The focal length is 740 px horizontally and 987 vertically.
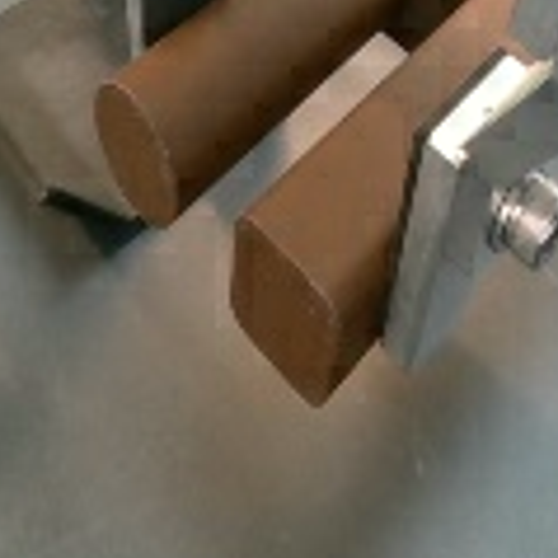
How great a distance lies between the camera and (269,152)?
29.1 centimetres

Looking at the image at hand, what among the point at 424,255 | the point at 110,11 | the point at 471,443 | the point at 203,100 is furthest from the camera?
the point at 110,11

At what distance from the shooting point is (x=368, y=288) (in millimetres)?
129

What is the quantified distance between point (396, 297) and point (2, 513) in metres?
0.144

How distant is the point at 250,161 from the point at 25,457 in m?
0.121

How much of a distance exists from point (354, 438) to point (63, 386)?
9.5 centimetres

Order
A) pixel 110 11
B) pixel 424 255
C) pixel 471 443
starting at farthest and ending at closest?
pixel 110 11 > pixel 471 443 > pixel 424 255

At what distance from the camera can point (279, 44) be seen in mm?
159

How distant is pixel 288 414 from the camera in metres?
0.233

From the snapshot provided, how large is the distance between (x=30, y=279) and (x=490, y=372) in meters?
0.161

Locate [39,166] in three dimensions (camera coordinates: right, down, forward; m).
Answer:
(-0.078, -0.027, 0.238)

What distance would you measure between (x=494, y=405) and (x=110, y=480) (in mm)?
122

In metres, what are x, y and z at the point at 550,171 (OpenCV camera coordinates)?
(0.103, -0.030, 0.286)

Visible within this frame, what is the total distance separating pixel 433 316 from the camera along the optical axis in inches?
5.09

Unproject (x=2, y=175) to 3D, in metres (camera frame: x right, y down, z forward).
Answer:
(-0.109, -0.031, 0.287)

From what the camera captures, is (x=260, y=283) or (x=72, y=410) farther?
(x=72, y=410)

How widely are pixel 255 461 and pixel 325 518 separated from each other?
0.083 feet

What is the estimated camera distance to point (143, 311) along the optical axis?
25.3cm

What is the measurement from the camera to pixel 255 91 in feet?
0.512

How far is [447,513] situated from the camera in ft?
0.709

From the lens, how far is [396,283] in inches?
5.13

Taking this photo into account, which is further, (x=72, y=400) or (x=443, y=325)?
(x=72, y=400)

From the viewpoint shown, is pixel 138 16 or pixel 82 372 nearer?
pixel 138 16
